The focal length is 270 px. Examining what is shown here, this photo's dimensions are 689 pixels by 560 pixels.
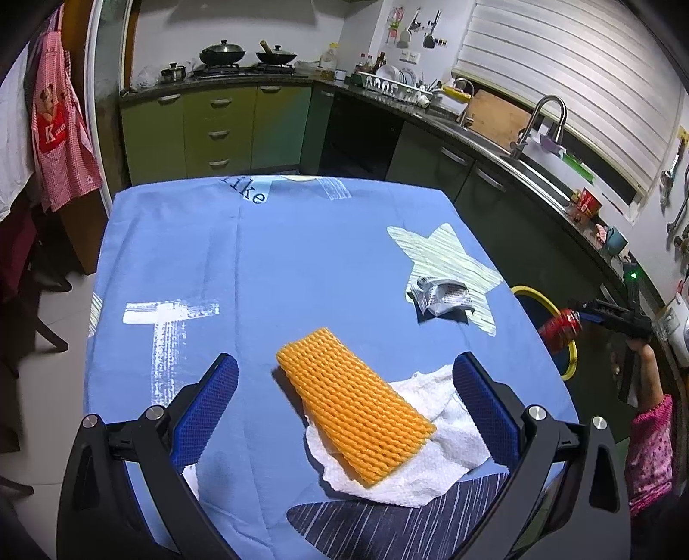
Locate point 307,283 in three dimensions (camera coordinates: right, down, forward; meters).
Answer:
(-0.041, -0.001, 0.310)

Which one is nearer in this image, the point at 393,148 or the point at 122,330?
the point at 122,330

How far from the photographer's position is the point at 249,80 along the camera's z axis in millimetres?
1198

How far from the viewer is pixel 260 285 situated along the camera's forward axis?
29.3 cm

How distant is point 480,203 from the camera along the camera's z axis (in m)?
0.89

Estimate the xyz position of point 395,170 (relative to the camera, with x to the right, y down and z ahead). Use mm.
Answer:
(262, -554, 1191)

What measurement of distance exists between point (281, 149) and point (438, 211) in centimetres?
162.9

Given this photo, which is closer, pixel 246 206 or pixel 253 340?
pixel 253 340

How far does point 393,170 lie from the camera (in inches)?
47.31

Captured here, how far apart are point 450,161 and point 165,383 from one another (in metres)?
1.12

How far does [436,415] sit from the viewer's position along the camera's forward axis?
0.715ft

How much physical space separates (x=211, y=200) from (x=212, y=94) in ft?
4.57

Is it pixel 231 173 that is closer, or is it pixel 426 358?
pixel 426 358

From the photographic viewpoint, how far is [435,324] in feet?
1.02

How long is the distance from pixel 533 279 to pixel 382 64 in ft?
5.81

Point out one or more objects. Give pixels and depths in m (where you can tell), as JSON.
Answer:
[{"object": "white paper towel", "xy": [448, 448], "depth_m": 0.202}, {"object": "orange foam net", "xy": [353, 409]}, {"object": "can", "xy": [560, 330]}, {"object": "pink sleeve", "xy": [650, 452]}, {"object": "crumpled silver wrapper", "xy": [442, 297], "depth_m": 0.312}, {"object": "blue tablecloth", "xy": [280, 259], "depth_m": 0.326}]

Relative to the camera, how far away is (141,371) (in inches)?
7.53

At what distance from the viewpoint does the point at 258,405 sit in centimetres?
20.6
